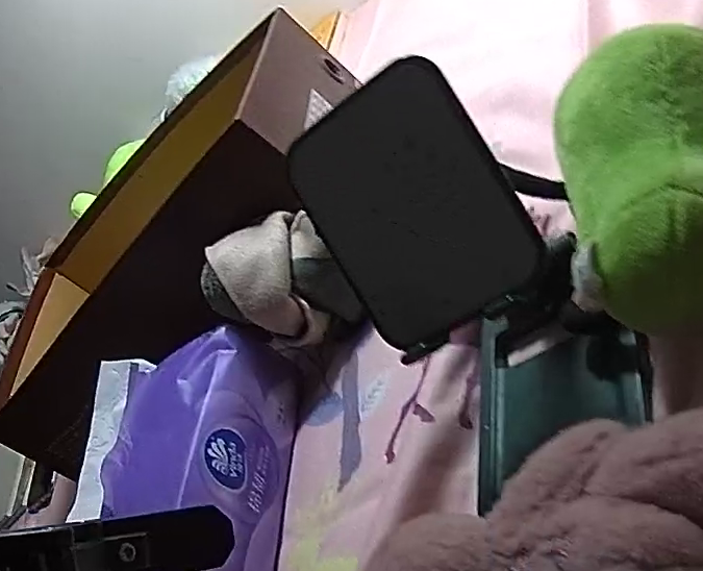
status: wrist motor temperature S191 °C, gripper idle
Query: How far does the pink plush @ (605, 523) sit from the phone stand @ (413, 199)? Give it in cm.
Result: About 11.9cm.
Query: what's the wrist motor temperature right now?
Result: the wrist motor temperature is S191 °C.
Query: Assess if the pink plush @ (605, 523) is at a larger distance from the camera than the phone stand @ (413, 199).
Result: nope
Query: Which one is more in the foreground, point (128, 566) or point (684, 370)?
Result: Point (128, 566) is closer.
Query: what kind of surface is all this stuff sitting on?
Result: it's on a pink surface with a printed pattern on it.
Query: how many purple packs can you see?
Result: there's one purple pack.
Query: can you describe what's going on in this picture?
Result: it's a tilted view of a cluttered spot with an open brown box, a purple vinda pack and a black rounded panel in the middle. there's a big fuzzy green thing on the right and something pink and fluffy in the bottom right corner. a bundle of beige and grey cloth sits by the box.
